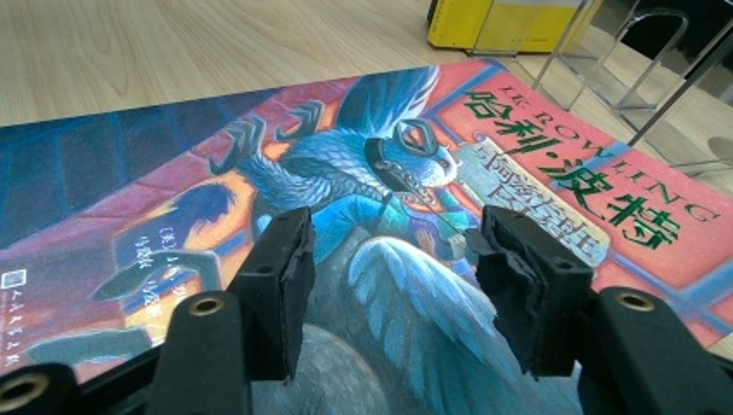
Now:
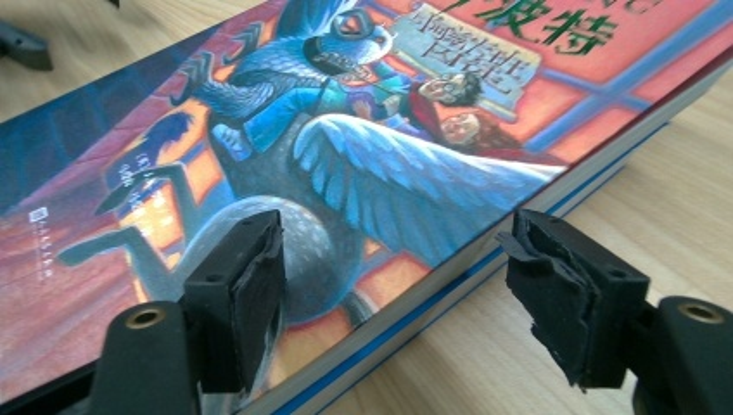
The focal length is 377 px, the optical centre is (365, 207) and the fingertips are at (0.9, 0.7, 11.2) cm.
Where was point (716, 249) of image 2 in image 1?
out of view
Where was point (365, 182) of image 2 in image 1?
[430, 337]
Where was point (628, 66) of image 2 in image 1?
[700, 277]
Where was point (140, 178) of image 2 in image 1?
[161, 262]
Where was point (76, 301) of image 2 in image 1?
out of view
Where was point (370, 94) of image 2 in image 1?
[435, 225]
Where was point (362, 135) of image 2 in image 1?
[425, 274]
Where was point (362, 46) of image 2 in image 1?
[426, 165]
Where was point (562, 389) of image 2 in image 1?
out of view
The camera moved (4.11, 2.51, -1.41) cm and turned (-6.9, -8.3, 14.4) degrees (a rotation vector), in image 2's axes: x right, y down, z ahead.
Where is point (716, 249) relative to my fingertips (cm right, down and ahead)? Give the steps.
In image 1: out of view, so can't triangulate
Depth by eye ≈ 14.8 cm
Right of the camera = (x - centre x) × depth / focal length = (716 - 365) × 14.8 / 377 = 13.8 cm
Down from the camera = (y - centre y) × depth / focal length = (249 - 207) × 14.8 / 377 = 1.6 cm
From the fingertips = (right, down, depth) - fingertips = (13.8, 1.6, 14.8) - (0.9, 0.7, 11.2) = (12.9, 0.9, 3.6) cm
Between the fingers? no
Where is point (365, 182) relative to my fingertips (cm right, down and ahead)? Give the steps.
In image 1: (430, 337)
Lens distortion: small
With the camera's turn undone = (430, 337) rotated by (6.9, 8.3, -14.4) degrees = (510, 266)
Disparity in x = 510 - 365 = 145 px
Pixels from centre = 510 - 365 = 145 px
Depth = (focal length × move right - pixels from centre × move ahead) / disparity = (377 × 4.11 - 145 × (-1.41)) / 145 = (1549.47 - (-204.45)) / 145 = 1753.92 / 145 = 12.1 cm
Right of the camera = (x - centre x) × depth / focal length = (365 - 365) × 12.1 / 377 = 0.0 cm
Down from the camera = (y - centre y) × depth / focal length = (182 - 207) × 12.1 / 377 = -0.8 cm
From the fingertips = (right, down, depth) - fingertips = (0.0, -0.8, 12.1) - (0.9, 0.7, 11.2) = (-0.9, -1.5, 0.9) cm
Between the fingers? maybe
